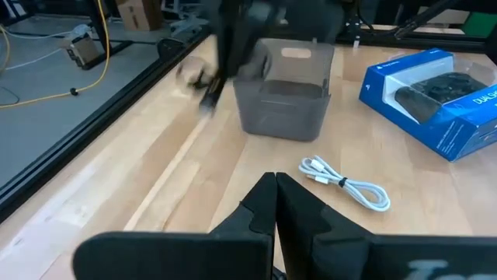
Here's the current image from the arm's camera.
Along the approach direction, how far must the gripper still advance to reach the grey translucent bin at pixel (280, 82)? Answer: 42.4 cm
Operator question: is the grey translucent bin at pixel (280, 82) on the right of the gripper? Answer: yes
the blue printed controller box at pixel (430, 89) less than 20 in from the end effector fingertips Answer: yes
